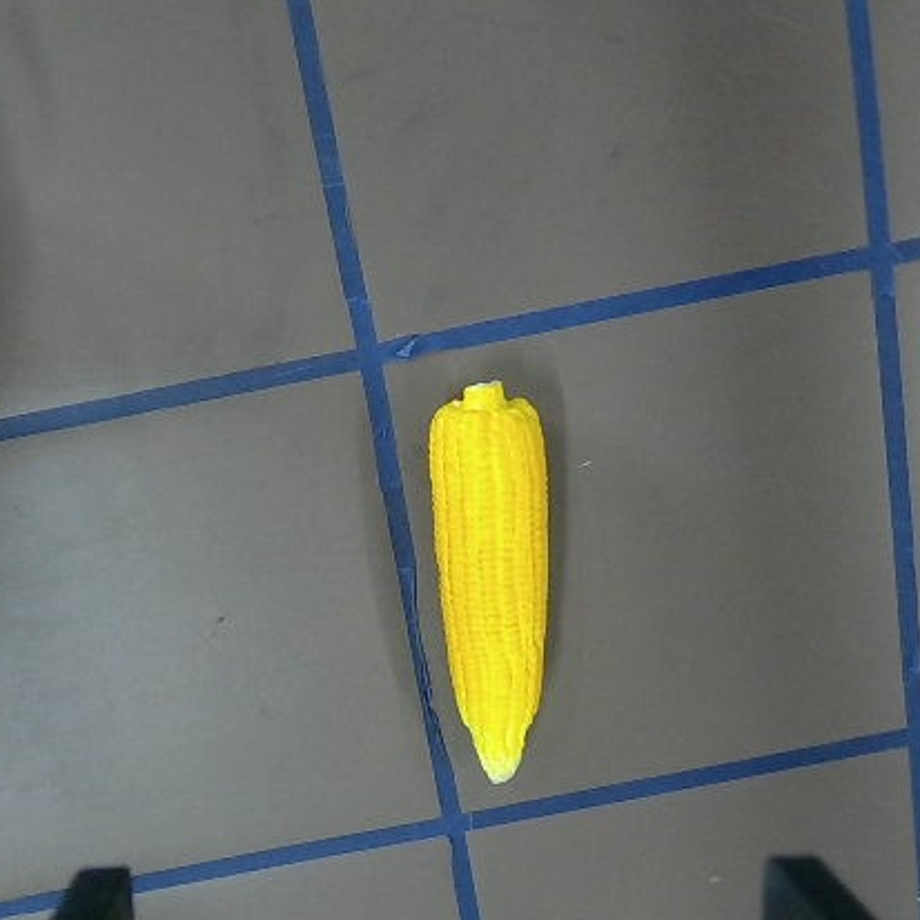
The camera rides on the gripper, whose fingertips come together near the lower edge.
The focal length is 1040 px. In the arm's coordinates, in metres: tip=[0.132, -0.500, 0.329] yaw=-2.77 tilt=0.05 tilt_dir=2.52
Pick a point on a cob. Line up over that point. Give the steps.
Cob: pixel (486, 442)
Where the gripper would land: (375, 531)
Gap right in the picture ≈ 0.047 m
Gap up in the picture ≈ 0.045 m
Picture right, in the arm's axes = (cos(yaw), sin(yaw)) = (cos(-2.77), sin(-2.77)) = (-0.932, -0.363)
Picture up, in the arm's axes = (-sin(yaw), cos(yaw)) = (0.363, -0.932)
Move = gap right × picture right + gap up × picture up = 0.047 × (-0.932, -0.363) + 0.045 × (0.363, -0.932) = (-0.027, -0.059) m
New position = tip + move = (0.132, -0.500) + (-0.027, -0.059) = (0.105, -0.559) m
Distance to move = √((-0.027)² + (-0.059)²) = 0.065 m
Lined up already (within 0.02 m)? 0.065 ≥ 0.02, so no
